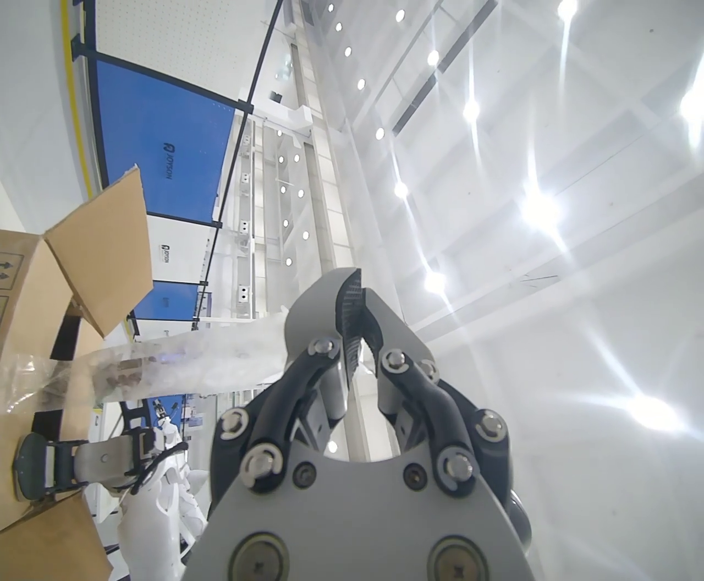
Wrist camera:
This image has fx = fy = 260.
How far is the surface at (148, 305) from me, looking through this camera (feet)? Tell me briefly.
Its depth is about 12.7 ft.

Calculate the distance from the surface at (150, 316) to the surface at (628, 289). Measure in feet. Tell me briefly.
About 21.7 ft apart.

Estimate the distance between the camera and the surface at (628, 289). Measure in feet. Tell me briefly.
I'd say 9.2 ft.

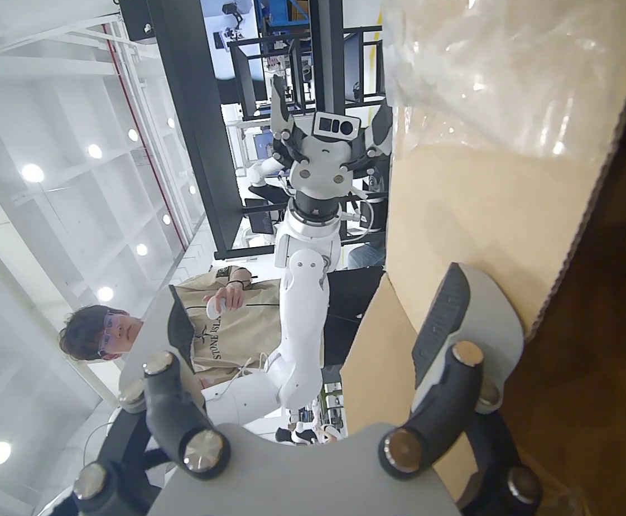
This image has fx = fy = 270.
How far is the surface at (121, 3) from me, looking through this camera (feet)? Tell me briefly.
Its depth is about 7.8 ft.

Calculate the distance from the surface at (121, 3) to the cardboard wall at (470, 211). Measure in feet. Tell me briefly.
About 12.7 ft apart.

Estimate the distance between the camera and the surface at (101, 258). Measure in feet. Tell me briefly.
I'd say 12.4 ft.

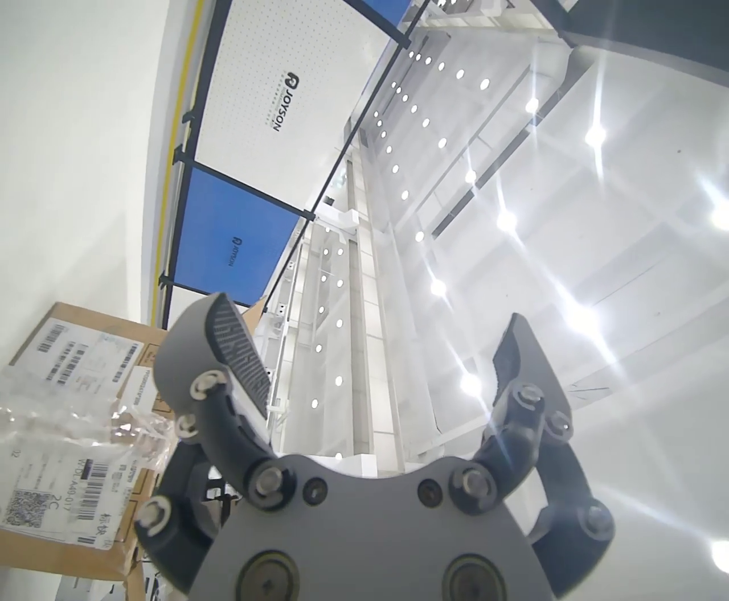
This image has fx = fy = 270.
How far is the surface at (165, 560) from me, looking through this camera (feet)? Tell me briefly.
Its depth is about 0.2 ft.

Calculate the distance from the box at (74, 342) to the surface at (163, 238). Measure in feet. Tell me briefly.
About 9.1 ft apart.

Estimate the distance between the camera and the box at (74, 342). Measure in feet. Tell me briefly.
I'd say 0.9 ft.

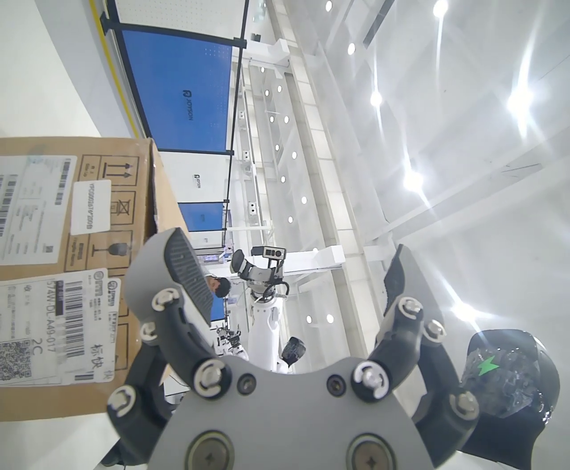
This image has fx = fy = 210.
How far is the surface at (95, 407) from me, looking through this camera (feet)? Tell me briefly.
Its depth is about 0.4 ft.

Calculate the distance from the surface at (95, 407) to the box at (67, 249). Measure in feet. Tell me briefly.
About 0.4 ft apart.

Estimate the distance between the camera and the box at (67, 249). Measure in feet. Tell me briefly.
I'd say 0.5 ft.

